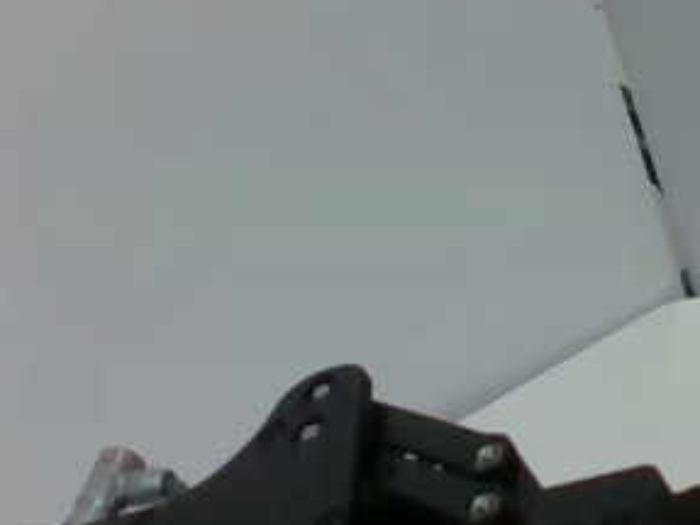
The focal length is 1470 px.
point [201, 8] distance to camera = 64 centimetres
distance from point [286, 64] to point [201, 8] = 5 centimetres
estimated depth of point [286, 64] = 67 centimetres
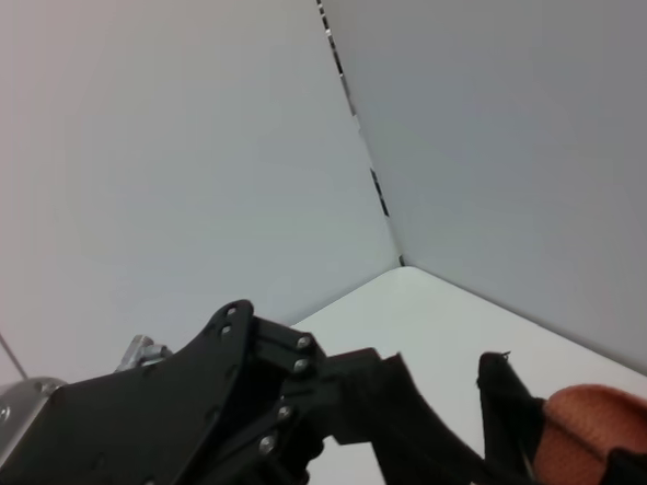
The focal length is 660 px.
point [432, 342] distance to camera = 61 centimetres
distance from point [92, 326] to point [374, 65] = 37 centimetres
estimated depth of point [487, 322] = 61 centimetres
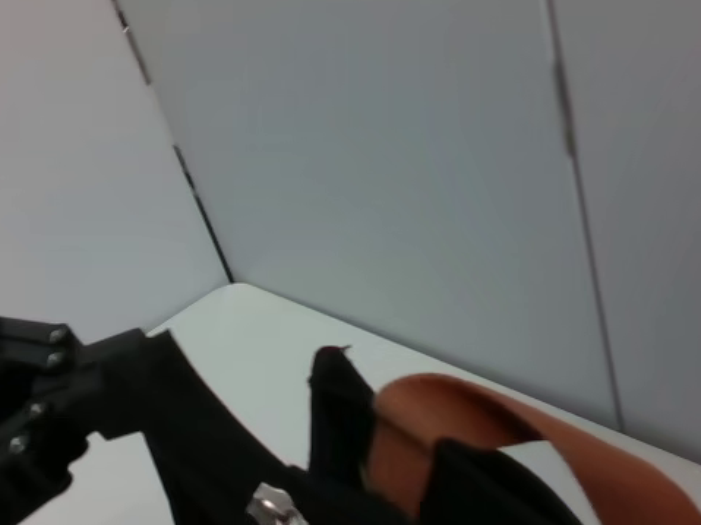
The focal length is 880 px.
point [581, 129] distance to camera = 40 centimetres
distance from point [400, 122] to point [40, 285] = 36 centimetres
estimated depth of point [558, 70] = 39 centimetres
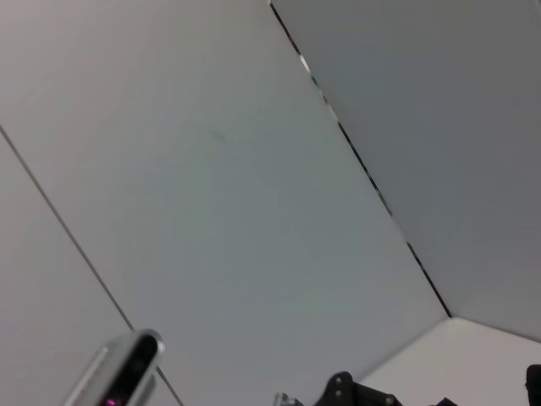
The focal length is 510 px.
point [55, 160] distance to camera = 66 centimetres
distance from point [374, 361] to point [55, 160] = 54 centimetres
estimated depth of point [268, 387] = 74 centimetres
